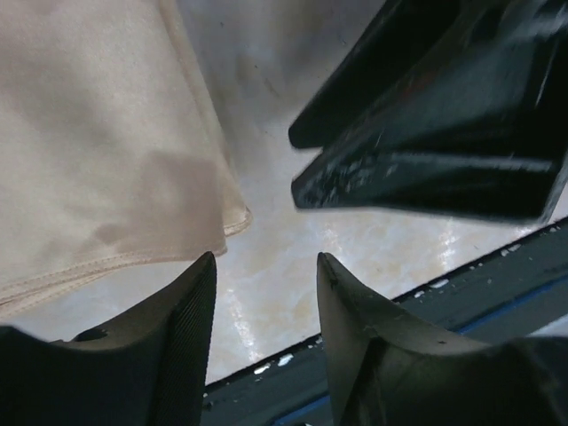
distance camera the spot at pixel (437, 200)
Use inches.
5.2 in.

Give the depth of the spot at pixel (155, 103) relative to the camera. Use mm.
158 mm.

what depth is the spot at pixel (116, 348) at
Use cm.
5.7 cm.

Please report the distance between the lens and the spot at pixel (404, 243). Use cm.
25.4 cm.

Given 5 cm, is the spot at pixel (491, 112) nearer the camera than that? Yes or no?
No.

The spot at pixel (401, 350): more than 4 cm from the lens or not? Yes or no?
Yes.

